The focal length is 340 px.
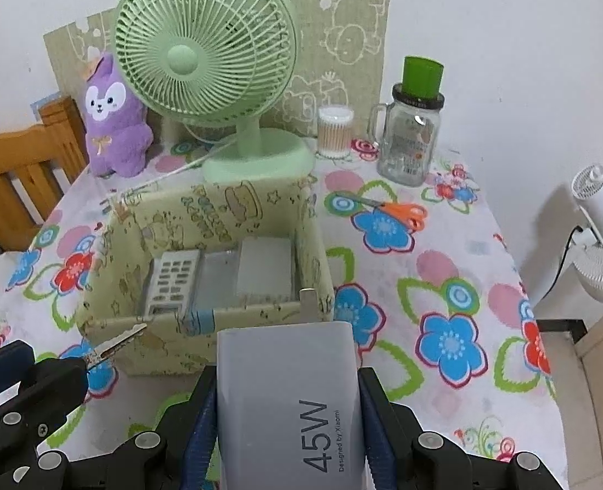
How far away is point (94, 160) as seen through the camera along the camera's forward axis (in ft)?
1.612

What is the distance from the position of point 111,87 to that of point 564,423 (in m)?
1.597

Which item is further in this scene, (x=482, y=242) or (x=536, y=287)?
(x=536, y=287)

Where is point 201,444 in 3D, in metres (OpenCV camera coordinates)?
(-0.027, 0.053, 0.076)

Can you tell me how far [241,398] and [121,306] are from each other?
23.5 centimetres

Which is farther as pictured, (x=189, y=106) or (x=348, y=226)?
(x=348, y=226)

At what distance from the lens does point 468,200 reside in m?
0.468

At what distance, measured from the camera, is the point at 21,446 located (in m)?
0.059

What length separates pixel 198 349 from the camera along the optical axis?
0.241 m

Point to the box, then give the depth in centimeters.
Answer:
(204,337), 22.7 centimeters

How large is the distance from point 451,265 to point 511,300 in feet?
0.284

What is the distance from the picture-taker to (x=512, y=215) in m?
0.690

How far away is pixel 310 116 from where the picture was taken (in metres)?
0.566

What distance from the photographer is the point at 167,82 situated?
0.318m

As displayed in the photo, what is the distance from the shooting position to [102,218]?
0.443m

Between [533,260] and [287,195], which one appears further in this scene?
[533,260]

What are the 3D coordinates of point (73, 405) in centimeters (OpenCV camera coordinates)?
(-9.5, 6.3, 10.5)

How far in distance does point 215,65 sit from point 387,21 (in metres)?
0.310
